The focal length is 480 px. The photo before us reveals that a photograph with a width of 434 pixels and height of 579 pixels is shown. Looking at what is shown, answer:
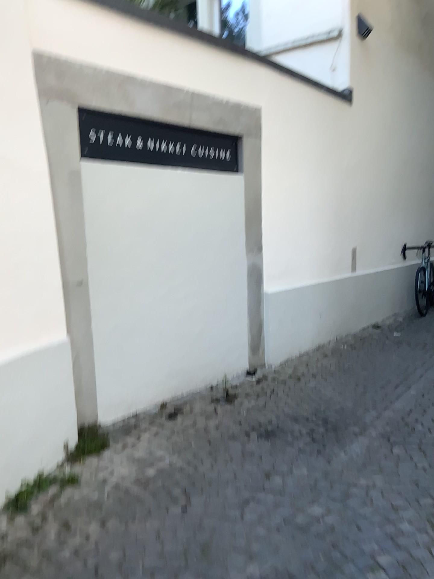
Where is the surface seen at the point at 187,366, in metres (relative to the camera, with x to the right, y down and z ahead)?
(-0.20, 0.60, 3.48)

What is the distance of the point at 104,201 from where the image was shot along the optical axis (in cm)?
287

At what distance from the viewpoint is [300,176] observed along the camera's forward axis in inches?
175

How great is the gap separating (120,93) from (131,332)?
1467 millimetres

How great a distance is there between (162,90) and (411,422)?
8.56 ft

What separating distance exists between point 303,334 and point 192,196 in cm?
186

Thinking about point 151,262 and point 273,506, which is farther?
point 151,262

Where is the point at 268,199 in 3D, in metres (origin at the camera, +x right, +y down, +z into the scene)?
(0.44, -0.70, 4.03)

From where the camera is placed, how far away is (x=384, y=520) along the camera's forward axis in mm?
1957

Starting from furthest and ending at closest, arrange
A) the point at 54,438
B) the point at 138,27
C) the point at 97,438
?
the point at 138,27 → the point at 97,438 → the point at 54,438

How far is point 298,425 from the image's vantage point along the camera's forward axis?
2.91m

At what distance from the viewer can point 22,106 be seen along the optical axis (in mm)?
2340

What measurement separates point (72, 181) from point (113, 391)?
4.22ft

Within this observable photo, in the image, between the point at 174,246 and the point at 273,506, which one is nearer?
the point at 273,506

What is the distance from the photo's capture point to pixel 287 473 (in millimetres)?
2357

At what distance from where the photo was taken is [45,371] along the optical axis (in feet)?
7.86

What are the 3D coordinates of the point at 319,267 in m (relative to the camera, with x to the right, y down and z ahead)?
(1.02, -0.16, 4.81)

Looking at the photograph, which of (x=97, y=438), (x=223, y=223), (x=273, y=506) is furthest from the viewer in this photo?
(x=223, y=223)

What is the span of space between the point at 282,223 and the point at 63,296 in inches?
88.2

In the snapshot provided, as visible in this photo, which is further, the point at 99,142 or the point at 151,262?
the point at 151,262

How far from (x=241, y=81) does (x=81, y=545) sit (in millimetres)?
3251

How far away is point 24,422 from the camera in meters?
2.24

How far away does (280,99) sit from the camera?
413 centimetres
